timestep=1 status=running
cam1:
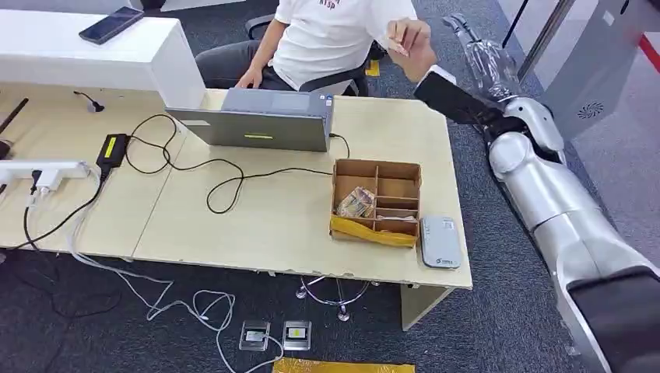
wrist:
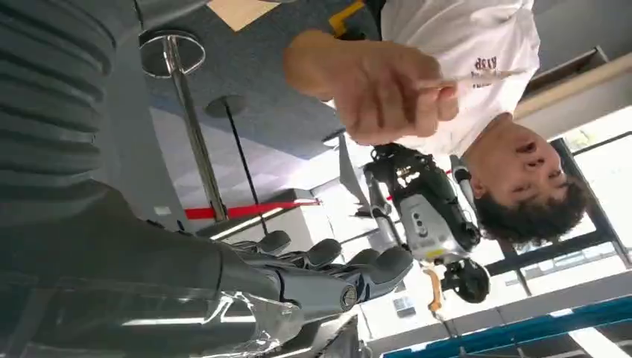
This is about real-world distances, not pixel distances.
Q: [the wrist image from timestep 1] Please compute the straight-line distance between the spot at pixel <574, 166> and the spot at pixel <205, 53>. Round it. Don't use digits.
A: Five hundred thirty-one centimetres
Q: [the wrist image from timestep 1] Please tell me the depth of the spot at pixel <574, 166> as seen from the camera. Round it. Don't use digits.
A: Four hundred sixty-eight centimetres
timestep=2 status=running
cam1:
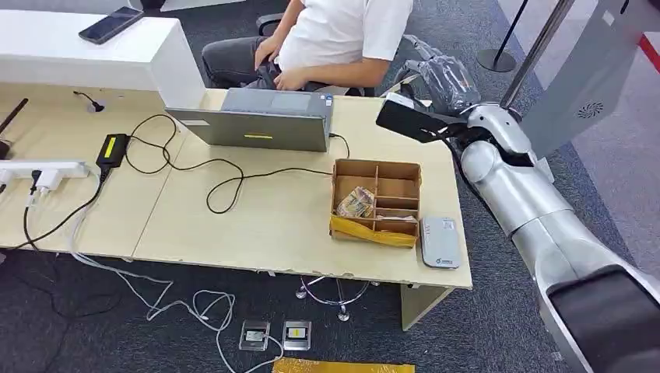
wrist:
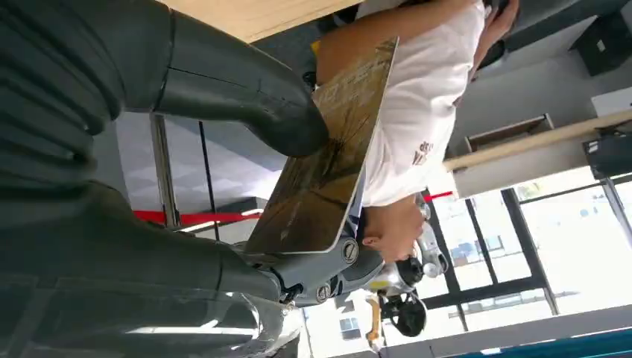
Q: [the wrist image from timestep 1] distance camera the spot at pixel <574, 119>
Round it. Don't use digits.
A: Two hundred thirty-one centimetres
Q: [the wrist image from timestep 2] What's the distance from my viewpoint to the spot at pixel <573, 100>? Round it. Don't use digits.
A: Two hundred sixty-four centimetres
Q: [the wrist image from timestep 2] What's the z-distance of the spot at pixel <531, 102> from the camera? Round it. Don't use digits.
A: Two hundred seventy-two centimetres
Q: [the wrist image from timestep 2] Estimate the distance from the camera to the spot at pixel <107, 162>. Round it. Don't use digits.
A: One hundred thirteen centimetres
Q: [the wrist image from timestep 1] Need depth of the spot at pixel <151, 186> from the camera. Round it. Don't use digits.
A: One hundred eleven centimetres
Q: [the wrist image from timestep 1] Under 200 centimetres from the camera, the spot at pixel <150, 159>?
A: Yes
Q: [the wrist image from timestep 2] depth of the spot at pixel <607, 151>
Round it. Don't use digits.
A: Two hundred thirty-one centimetres
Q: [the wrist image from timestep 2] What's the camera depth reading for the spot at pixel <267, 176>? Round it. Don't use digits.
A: Four hundred fifty centimetres
